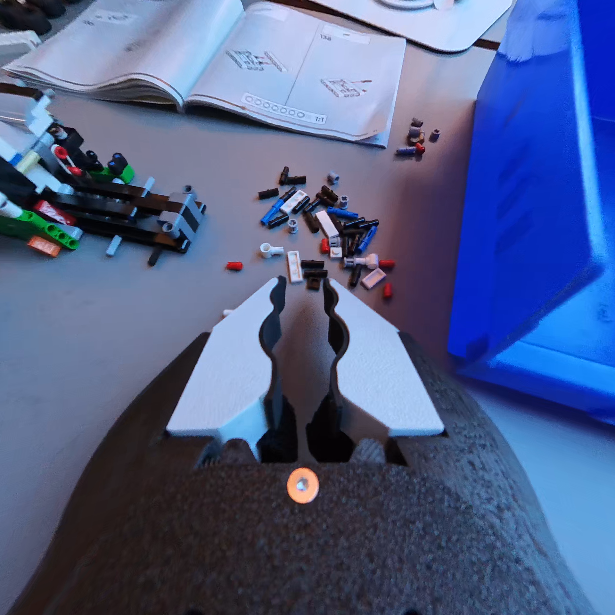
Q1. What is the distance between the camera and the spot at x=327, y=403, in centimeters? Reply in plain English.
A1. The spot at x=327, y=403 sits 14.8 centimeters from the camera.

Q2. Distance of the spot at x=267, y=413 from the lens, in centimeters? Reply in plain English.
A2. The camera sees the spot at x=267, y=413 at a depth of 7.1 centimeters.

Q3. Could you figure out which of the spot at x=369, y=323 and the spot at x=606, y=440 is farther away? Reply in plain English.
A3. Looking at the spot at x=369, y=323 and the spot at x=606, y=440, the one further back is the spot at x=606, y=440.

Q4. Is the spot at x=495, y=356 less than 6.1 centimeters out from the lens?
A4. No

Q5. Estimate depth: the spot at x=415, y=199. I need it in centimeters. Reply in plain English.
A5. The spot at x=415, y=199 has a depth from the camera of 20.6 centimeters.

